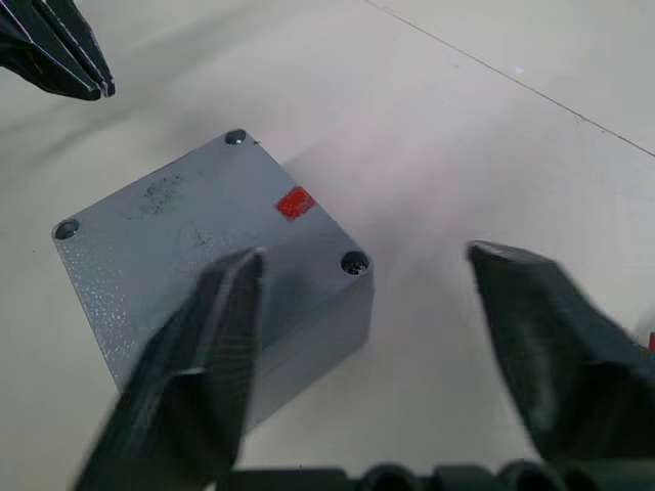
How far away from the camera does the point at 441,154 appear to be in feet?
0.654

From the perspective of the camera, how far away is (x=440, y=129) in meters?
0.210

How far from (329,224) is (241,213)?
28 mm

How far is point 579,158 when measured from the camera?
19.2 cm

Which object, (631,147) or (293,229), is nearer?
(293,229)

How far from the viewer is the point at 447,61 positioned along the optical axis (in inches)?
9.47

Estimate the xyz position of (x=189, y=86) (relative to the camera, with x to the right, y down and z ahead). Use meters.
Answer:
(-0.084, -0.094, 0.240)

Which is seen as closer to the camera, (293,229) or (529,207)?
(293,229)

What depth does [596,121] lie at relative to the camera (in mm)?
205

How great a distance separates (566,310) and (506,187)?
5.19 inches

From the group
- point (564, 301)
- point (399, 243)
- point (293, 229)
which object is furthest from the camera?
point (399, 243)

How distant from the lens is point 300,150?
0.209 meters

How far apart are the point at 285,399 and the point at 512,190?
0.443 ft

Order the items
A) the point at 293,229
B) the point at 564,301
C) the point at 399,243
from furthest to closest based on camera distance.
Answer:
the point at 399,243 > the point at 293,229 > the point at 564,301

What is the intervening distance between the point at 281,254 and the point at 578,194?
5.73 inches

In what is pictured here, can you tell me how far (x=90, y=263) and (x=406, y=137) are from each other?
6.15 inches

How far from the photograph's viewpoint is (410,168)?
196 millimetres

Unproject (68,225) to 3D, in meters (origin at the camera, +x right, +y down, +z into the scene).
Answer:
(-0.084, -0.005, 0.126)

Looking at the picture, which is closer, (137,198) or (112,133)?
(137,198)

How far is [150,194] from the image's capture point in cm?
13.1

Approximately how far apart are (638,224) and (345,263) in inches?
5.55

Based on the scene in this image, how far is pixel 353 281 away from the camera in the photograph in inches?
4.18

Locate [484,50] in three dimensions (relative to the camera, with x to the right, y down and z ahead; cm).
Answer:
(9.6, -11.8, 24.4)
